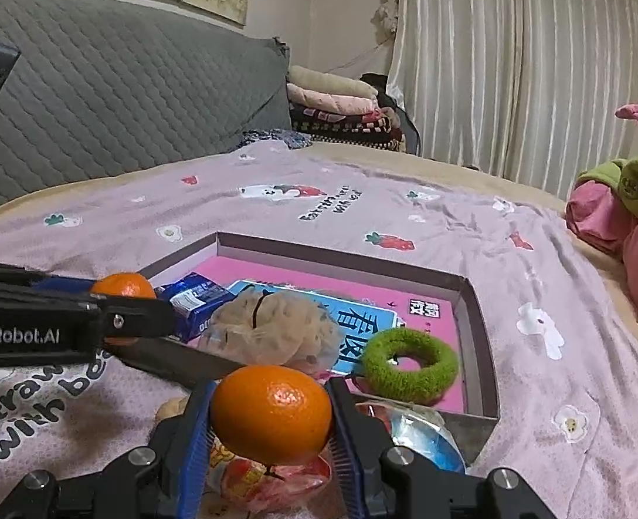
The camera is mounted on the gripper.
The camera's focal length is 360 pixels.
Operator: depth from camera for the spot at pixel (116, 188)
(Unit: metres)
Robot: Roughly 0.654 m.
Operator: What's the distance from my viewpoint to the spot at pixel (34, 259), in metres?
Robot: Roughly 0.361 m.
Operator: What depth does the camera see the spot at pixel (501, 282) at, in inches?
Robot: Roughly 17.5 in.
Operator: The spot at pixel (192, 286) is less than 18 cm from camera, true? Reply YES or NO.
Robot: NO.
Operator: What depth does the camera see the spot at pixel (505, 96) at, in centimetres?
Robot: Roughly 223.3 cm.
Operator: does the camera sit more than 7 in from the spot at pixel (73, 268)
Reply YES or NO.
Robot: YES.
